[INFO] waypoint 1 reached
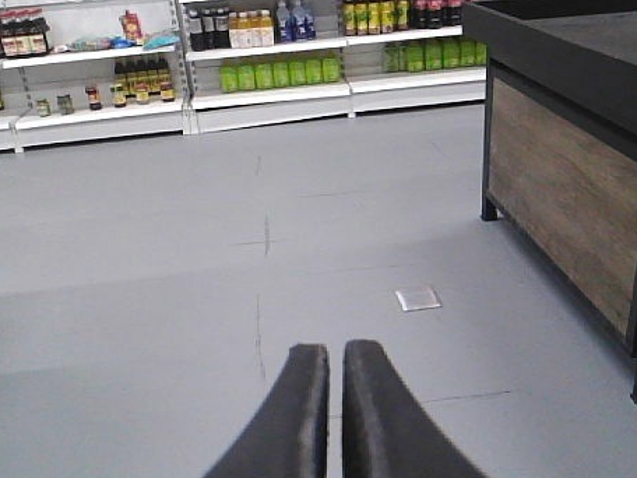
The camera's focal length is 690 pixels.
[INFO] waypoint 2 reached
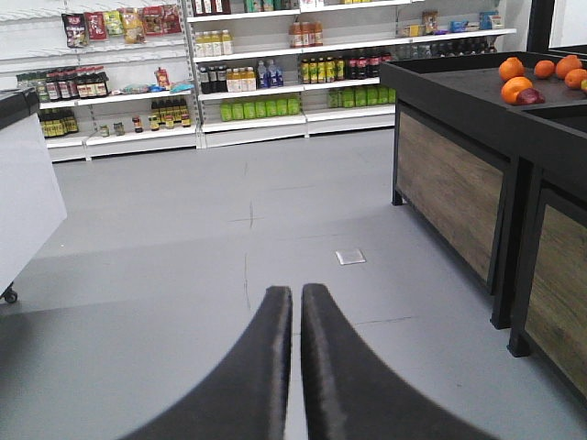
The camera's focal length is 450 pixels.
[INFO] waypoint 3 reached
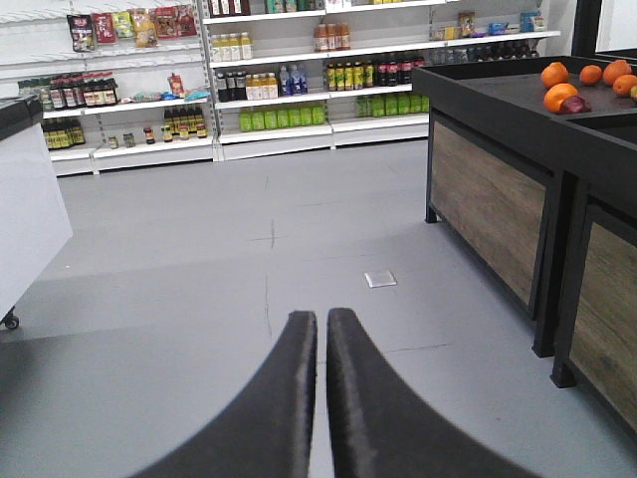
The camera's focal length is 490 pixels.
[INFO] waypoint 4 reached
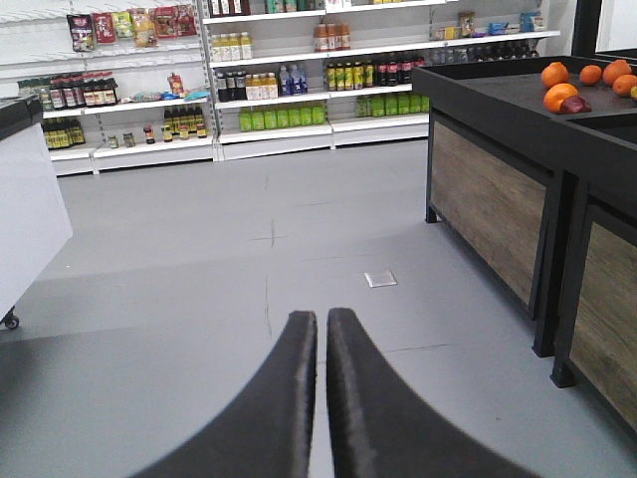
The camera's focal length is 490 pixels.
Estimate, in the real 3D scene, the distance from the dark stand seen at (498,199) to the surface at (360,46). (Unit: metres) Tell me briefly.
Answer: That's roughly 2.81m.
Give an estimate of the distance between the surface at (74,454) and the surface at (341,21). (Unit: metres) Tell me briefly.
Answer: The distance is about 3.61m.
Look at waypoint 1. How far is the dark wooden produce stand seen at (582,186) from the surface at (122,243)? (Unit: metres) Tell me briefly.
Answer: Looks like 1.67m.
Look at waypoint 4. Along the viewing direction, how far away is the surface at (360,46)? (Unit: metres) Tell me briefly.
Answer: It's 4.11m away.
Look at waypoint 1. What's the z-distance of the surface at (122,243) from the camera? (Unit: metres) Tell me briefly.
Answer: Depth: 2.60m.
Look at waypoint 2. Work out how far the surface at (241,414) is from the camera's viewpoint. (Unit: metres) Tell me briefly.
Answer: It's about 0.06m away.
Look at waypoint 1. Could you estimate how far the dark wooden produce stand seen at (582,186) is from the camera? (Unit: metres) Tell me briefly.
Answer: It's roughly 1.67m from the lens.
